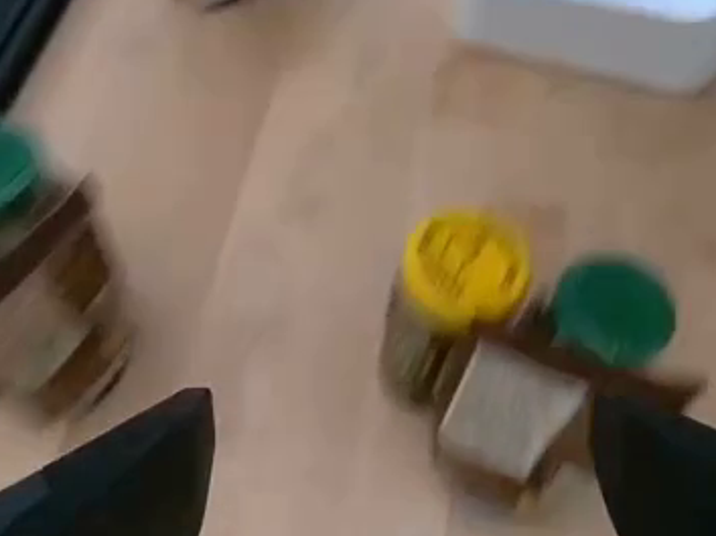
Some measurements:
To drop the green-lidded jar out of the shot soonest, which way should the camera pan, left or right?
left
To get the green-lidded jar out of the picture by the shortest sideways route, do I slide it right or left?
right
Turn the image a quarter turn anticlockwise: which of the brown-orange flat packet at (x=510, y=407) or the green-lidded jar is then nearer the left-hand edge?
the green-lidded jar
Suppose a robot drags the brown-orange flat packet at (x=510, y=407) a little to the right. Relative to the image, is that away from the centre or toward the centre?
away from the centre
